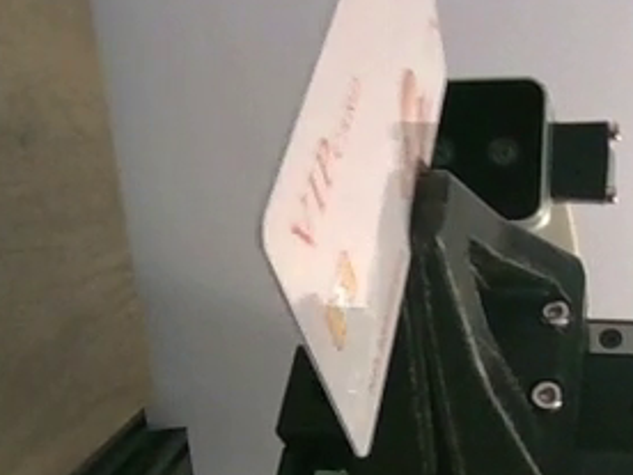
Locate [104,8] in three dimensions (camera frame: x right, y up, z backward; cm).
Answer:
(-16.8, 18.3, -74.9)

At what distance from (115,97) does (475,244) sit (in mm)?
625

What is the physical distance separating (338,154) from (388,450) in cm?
8.8

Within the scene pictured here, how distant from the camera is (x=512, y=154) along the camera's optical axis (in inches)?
9.71

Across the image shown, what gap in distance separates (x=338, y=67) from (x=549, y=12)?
64.8 centimetres

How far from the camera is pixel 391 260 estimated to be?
0.475 feet

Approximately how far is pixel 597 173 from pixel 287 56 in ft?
1.701

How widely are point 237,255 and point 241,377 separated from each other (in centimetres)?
10.3

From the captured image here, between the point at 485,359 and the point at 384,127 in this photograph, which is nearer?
the point at 384,127

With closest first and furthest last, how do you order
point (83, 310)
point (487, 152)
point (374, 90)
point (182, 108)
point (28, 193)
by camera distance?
point (374, 90)
point (487, 152)
point (28, 193)
point (83, 310)
point (182, 108)

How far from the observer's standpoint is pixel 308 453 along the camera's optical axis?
0.230m

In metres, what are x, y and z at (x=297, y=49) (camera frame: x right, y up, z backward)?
(-0.014, 0.152, -0.741)

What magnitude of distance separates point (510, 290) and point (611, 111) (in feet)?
1.867

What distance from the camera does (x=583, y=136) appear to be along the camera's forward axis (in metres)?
0.251

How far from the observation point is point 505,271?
0.187 meters

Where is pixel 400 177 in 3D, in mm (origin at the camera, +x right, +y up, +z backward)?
(14, 10, -148)

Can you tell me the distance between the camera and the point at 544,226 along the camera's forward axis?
25.1 cm

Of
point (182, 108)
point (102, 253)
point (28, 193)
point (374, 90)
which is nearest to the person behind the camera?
point (374, 90)

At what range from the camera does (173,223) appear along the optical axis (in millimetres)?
758

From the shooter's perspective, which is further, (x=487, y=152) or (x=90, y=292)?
(x=90, y=292)

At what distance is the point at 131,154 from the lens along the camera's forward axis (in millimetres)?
756

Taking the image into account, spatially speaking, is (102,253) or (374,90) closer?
(374,90)

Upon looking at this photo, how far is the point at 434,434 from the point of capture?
183 millimetres
